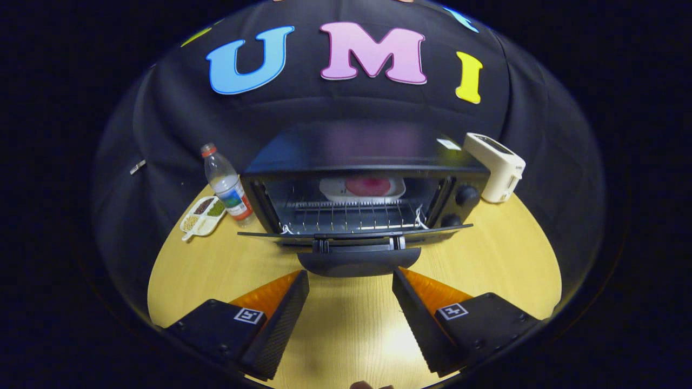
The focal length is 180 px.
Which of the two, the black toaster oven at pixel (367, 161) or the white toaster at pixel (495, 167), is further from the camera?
The white toaster.

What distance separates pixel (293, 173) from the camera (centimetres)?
~18.6 cm.

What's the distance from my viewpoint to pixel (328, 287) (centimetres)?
~24.3 cm.

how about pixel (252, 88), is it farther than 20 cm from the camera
Yes.

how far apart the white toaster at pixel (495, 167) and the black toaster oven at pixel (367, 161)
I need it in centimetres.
~40.3 cm.

